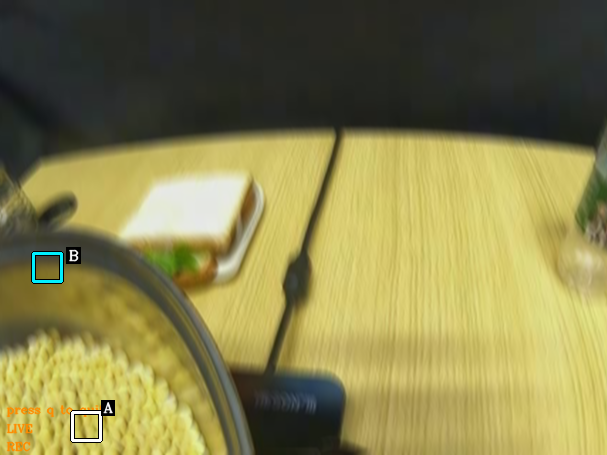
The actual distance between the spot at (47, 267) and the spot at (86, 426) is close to 8.3 cm.
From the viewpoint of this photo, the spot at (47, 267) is 17.8 cm away.
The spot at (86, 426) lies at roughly 17.1 cm from the camera.
